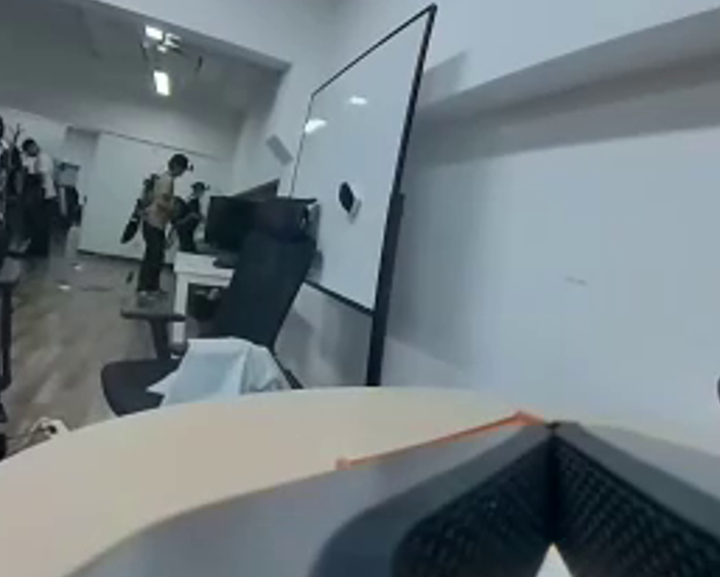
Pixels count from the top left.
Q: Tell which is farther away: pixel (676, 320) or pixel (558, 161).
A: Pixel (558, 161)
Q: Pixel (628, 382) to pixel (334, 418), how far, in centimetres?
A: About 56.6 centimetres
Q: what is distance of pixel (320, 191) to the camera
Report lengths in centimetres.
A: About 170.1 centimetres
